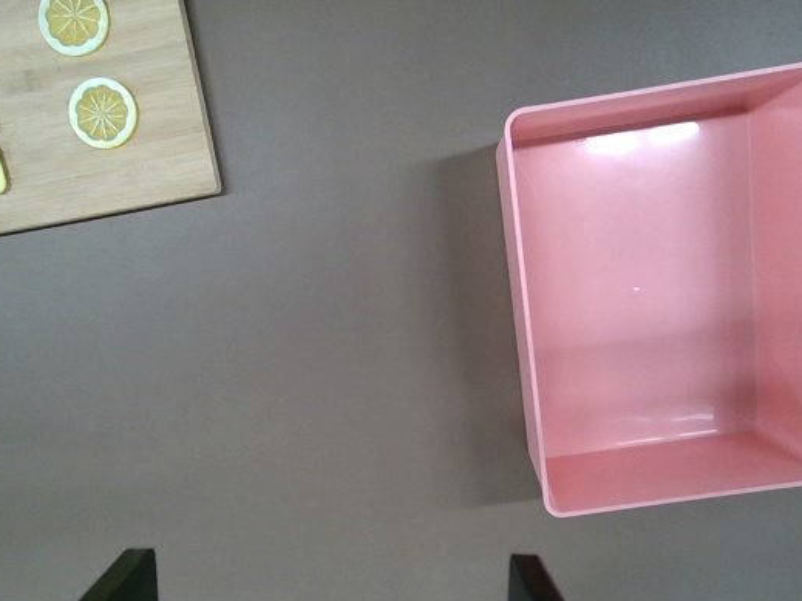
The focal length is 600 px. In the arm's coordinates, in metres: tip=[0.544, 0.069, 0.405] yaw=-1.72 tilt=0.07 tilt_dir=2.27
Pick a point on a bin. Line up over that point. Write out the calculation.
Bin: pixel (521, 317)
Spot straight below the gripper: (381, 340)
Offset right in the image ≈ 0.117 m
Offset up in the image ≈ 0.028 m
Image right, in the arm's axes = (cos(yaw), sin(yaw)) = (cos(-1.72), sin(-1.72)) = (-0.149, -0.989)
Image up, in the arm's axes = (-sin(yaw), cos(yaw)) = (0.989, -0.149)
Move = offset right * image right + offset up * image up = 0.117 * (-0.149, -0.989) + 0.028 * (0.989, -0.149) = (0.010, -0.120) m
Target = tip + move = (0.544, 0.069) + (0.010, -0.120) = (0.554, -0.051) m
Distance to move = sqrt(0.010^2 + (-0.120)^2) = 0.120 m
Lined up before moving (within 0.02 m)? 0.120 >= 0.02, so no
